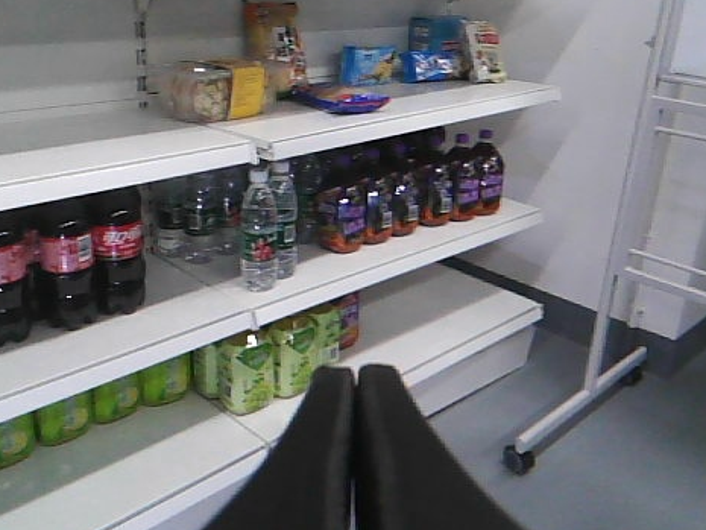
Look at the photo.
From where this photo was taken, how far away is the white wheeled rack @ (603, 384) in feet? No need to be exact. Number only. 6
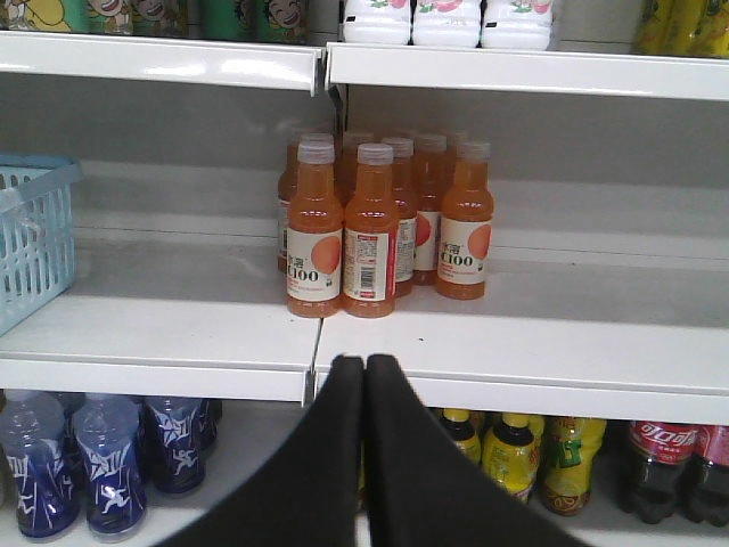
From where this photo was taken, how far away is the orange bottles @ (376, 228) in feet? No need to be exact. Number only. 2
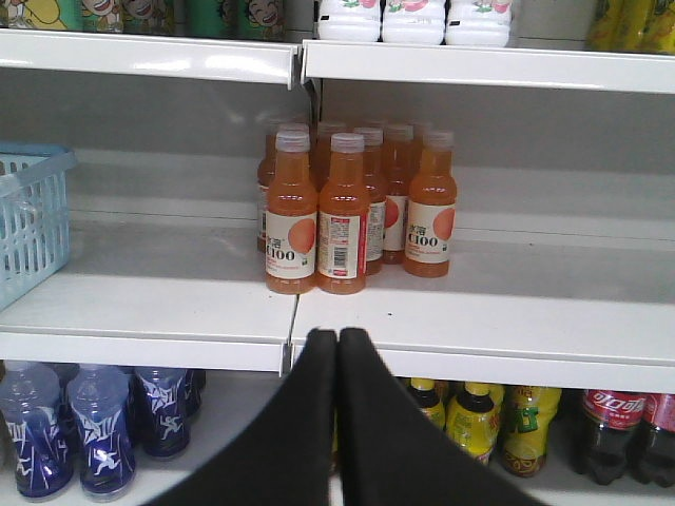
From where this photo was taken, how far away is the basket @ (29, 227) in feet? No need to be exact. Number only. 2
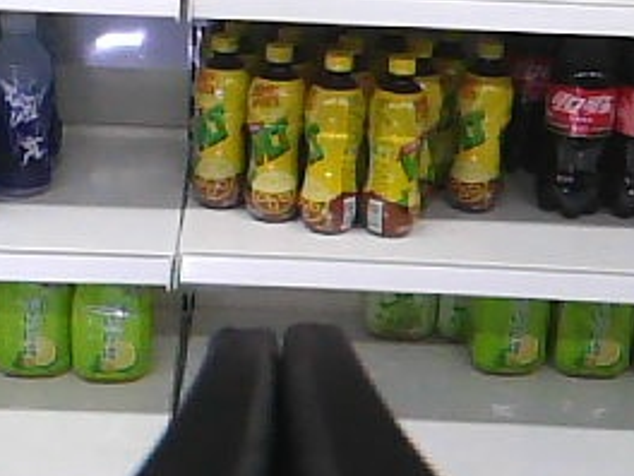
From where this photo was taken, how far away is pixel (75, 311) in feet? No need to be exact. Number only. 5
